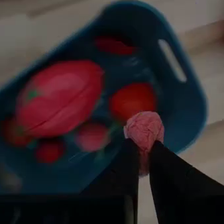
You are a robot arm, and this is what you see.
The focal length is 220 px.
Input: What depth would a depth sensor at the camera report for the surface at (205, 3) in inches?
Output: 7
Input: how far the surface at (6, 100) from the teal tupperware at pixel (187, 119)
In inches, please.
Output: 5
Input: What's the distance from my viewpoint to the teal tupperware at pixel (187, 119) in inches?
Output: 6
Input: How far does the surface at (6, 100) lie from the point of view of this shot in inches?
Output: 7
Input: I want to know how far the surface at (58, 156) is from the camera. In inches, please.
Output: 8
